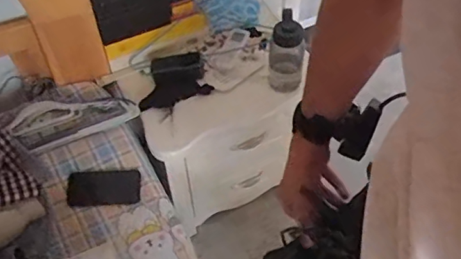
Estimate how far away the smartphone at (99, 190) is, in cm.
109.5
